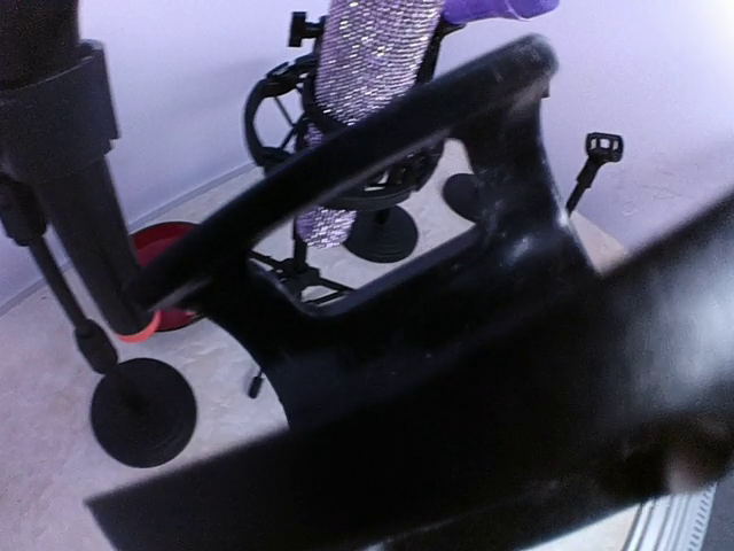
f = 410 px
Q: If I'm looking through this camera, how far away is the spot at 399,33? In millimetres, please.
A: 124 mm
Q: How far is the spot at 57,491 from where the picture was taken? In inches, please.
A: 10.2 in
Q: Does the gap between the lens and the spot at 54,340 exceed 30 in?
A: no
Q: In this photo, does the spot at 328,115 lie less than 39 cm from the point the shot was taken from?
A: yes
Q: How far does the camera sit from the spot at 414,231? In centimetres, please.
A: 55.0 cm
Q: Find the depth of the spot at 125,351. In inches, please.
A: 14.5 in
